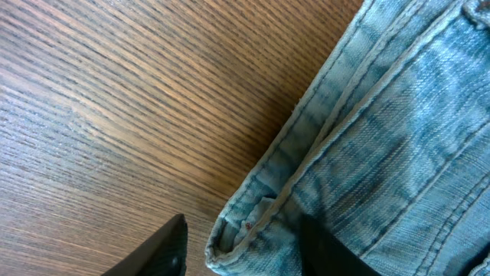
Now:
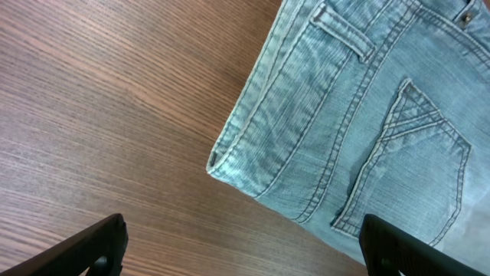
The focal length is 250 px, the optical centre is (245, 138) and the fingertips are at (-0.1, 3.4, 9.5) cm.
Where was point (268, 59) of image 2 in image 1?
[343, 73]
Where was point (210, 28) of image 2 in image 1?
out of view
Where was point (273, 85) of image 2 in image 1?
[344, 137]
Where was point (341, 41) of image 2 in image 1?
out of view
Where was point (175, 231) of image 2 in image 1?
out of view
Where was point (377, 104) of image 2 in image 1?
out of view
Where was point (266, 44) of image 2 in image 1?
[345, 43]
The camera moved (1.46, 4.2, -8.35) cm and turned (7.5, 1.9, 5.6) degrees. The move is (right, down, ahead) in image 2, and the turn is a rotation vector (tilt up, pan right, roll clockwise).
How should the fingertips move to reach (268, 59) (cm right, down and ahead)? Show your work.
Match in image 1: (343, 73)
Lens distortion: small
With the camera's turn undone = (343, 73) rotated by (-7.5, -1.9, -5.6) degrees = (326, 99)
Disparity in x = 326 − 268 = 58 px
Pixels from centre = 326 − 245 = 81 px
Depth = (focal length × move right − pixels from centre × move ahead) ÷ disparity = (250 × 1.46 − 81 × (-8.35)) ÷ 58 = (365 − (-676.35)) ÷ 58 = 1041.35 ÷ 58 = 18.0 cm
Right of the camera = (x − centre x) × depth ÷ focal length = (268 − 245) × 18.0 ÷ 250 = 1.7 cm
Down from the camera = (y − centre y) × depth ÷ focal length = (59 − 138) × 18.0 ÷ 250 = -5.7 cm
Offset = (right, down, depth) − fingertips = (1.7, -5.7, 18.0) − (-0.1, 3.4, 9.5) = (1.8, -9.1, 8.5) cm
Between the fingers? no
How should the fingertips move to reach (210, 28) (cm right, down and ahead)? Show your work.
Match in image 1: out of view, so can't triangulate
Depth by eye ≈ 17.2 cm
Right of the camera = (x − centre x) × depth ÷ focal length = (210 − 245) × 17.2 ÷ 250 = -2.4 cm
Down from the camera = (y − centre y) × depth ÷ focal length = (28 − 138) × 17.2 ÷ 250 = -7.6 cm
Offset = (right, down, depth) − fingertips = (-2.4, -7.6, 17.2) − (-0.1, 3.4, 9.5) = (-2.3, -11.0, 7.7) cm
Between the fingers? no
